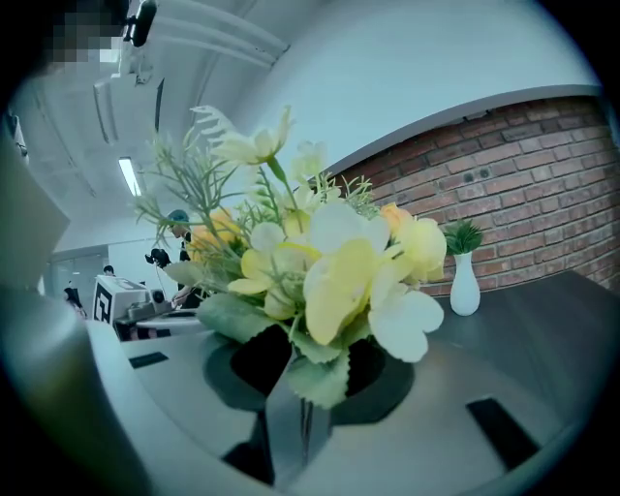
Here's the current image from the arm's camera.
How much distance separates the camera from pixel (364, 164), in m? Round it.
0.64 m
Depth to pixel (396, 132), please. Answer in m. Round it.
0.42 m
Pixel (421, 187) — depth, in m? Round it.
0.49 m
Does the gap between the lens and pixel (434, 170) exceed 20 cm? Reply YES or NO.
YES
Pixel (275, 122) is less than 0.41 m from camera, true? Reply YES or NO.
NO
